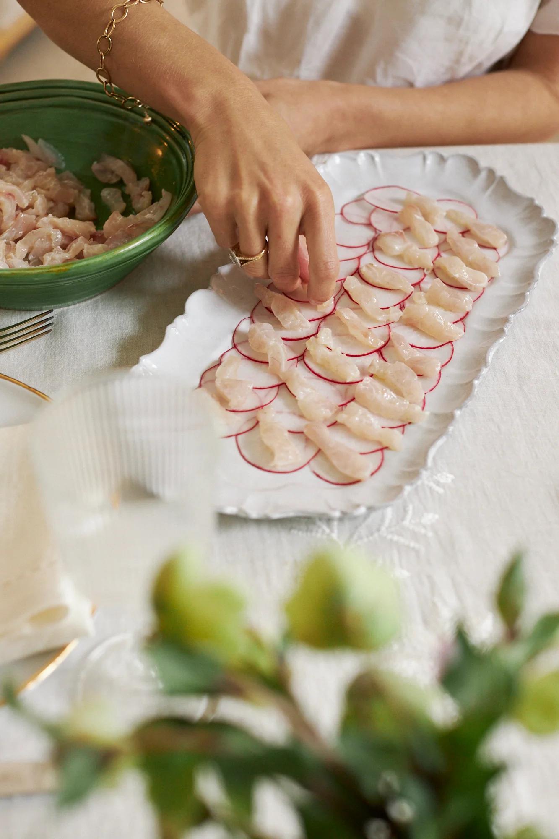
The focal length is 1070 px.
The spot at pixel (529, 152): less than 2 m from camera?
yes
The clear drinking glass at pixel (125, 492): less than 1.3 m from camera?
yes
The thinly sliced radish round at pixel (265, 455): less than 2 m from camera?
yes
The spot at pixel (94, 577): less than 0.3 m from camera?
no
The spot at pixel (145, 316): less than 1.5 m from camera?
yes
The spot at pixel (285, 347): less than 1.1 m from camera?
yes
